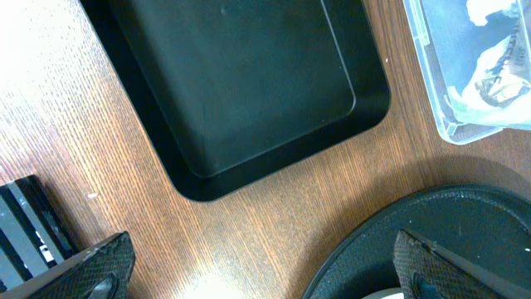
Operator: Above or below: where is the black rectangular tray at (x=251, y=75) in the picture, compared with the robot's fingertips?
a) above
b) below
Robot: a
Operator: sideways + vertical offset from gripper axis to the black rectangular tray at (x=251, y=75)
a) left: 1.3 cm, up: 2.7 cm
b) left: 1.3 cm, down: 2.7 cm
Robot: a
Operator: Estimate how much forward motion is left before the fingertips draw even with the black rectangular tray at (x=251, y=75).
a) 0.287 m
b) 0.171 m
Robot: b
